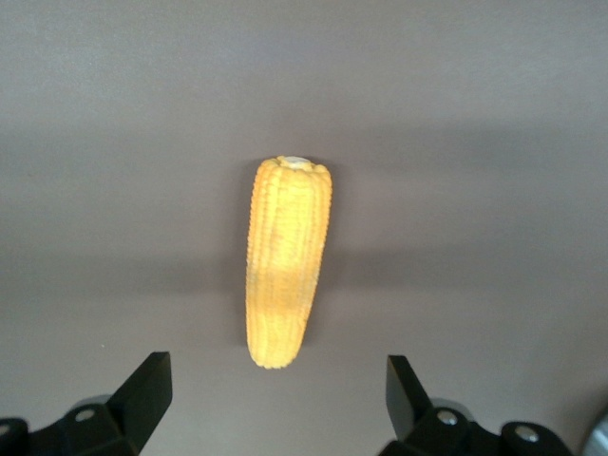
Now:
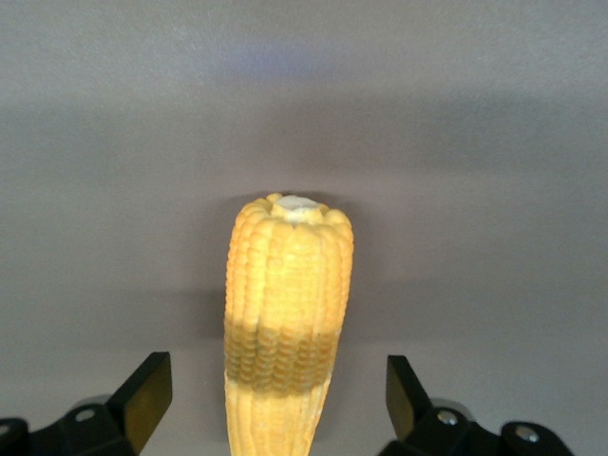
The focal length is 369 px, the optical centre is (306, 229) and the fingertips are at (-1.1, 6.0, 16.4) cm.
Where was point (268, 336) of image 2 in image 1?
[278, 240]
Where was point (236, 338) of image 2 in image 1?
[256, 246]
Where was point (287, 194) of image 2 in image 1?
[290, 155]
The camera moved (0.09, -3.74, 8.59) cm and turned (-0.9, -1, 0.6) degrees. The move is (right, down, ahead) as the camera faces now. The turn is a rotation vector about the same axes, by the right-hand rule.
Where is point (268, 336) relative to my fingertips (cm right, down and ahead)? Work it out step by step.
In image 1: (278, 240)
Lens distortion: small
Corrected for the turn = (278, 240) rotated by (0.9, 1, -0.6) degrees = (285, 234)
Parallax in y = 234 - 336 = -102 px
Pixels from centre = 234 - 229 = 5 px
Depth = (focal length * move down - pixels from centre * move ahead) / parallax = (369 * (-3.74) - 5 * 8.59) / (-102) = (-1380.06 - 42.95) / (-102) = -1423.01 / (-102) = 14.0 cm
Right of the camera = (x - centre x) * depth / focal length = (268 - 306) * 14.0 / 369 = -1.4 cm
Down from the camera = (y - centre y) * depth / focal length = (336 - 229) * 14.0 / 369 = 4.1 cm
From the fingertips = (right, down, depth) - fingertips = (-1.4, 4.1, 14.0) - (-1.1, 6.0, 16.4) = (-0.3, -1.9, -2.4) cm
Between the fingers? no
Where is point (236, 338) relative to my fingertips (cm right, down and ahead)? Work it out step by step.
In image 1: (256, 246)
Lens distortion: small
Corrected for the turn = (256, 246) rotated by (0.9, 1, -0.6) degrees = (263, 241)
Parallax in y = 241 - 338 = -97 px
Pixels from centre = 241 - 229 = 12 px
Depth = (focal length * move down - pixels from centre * move ahead) / parallax = (369 * (-3.74) - 12 * 8.59) / (-97) = (-1380.06 - 103.08) / (-97) = -1483.14 / (-97) = 15.3 cm
Right of the camera = (x - centre x) * depth / focal length = (236 - 306) * 15.3 / 369 = -2.9 cm
Down from the camera = (y - centre y) * depth / focal length = (338 - 229) * 15.3 / 369 = 4.5 cm
From the fingertips = (right, down, depth) - fingertips = (-2.9, 4.5, 15.3) - (-1.1, 6.0, 16.4) = (-1.8, -1.5, -1.1) cm
Between the fingers? maybe
